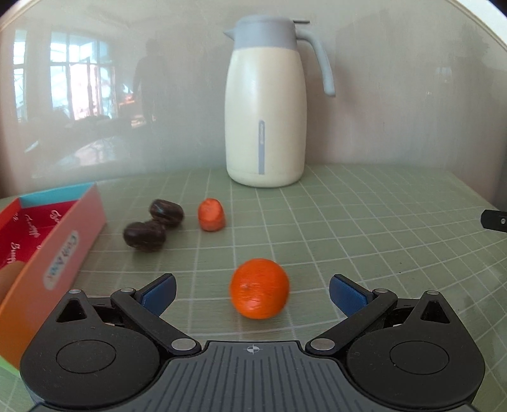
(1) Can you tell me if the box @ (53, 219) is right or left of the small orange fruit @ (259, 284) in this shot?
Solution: left
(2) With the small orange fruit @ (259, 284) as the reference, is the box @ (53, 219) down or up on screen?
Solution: up
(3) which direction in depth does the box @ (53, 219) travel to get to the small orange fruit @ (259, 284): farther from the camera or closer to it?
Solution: closer
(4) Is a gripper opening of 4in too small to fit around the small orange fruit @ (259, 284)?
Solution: No.
